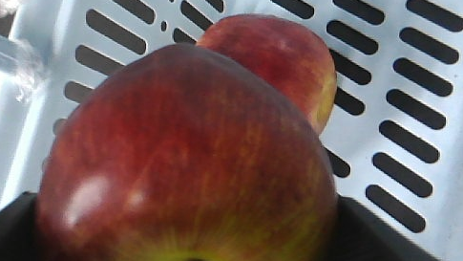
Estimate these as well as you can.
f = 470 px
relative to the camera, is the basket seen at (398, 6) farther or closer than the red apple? farther
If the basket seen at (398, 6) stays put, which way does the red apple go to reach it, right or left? right
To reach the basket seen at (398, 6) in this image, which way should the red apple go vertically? up
